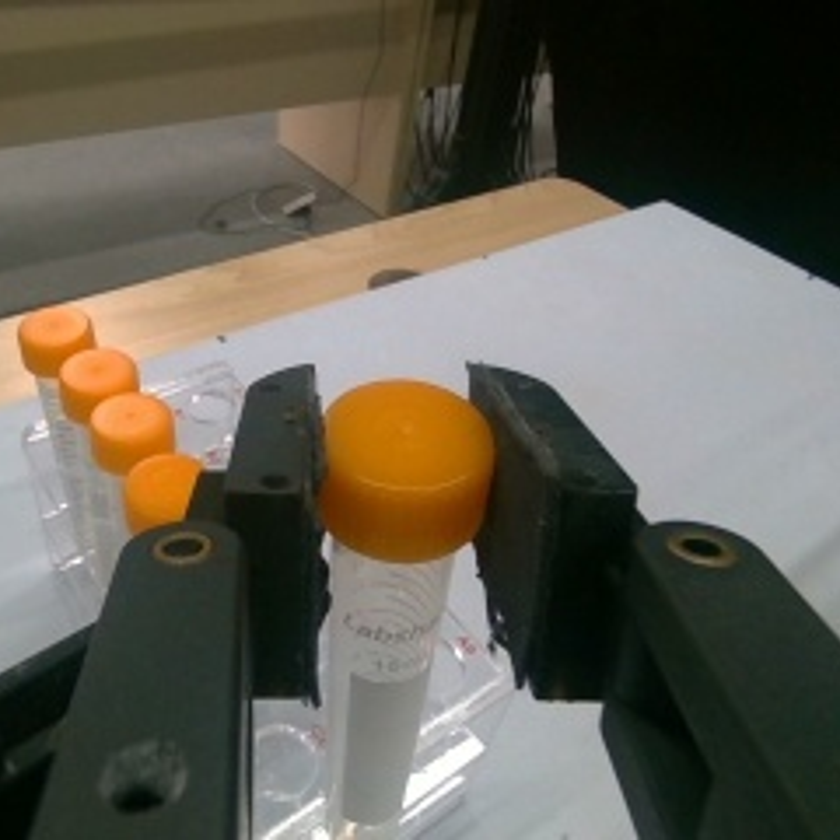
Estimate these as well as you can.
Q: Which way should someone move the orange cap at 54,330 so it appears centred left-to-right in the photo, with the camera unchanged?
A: Right.
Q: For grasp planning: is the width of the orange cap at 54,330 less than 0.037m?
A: Yes.
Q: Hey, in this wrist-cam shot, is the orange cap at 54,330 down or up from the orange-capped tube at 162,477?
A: Up.
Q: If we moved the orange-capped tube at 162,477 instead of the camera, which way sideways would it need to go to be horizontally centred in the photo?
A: Right.
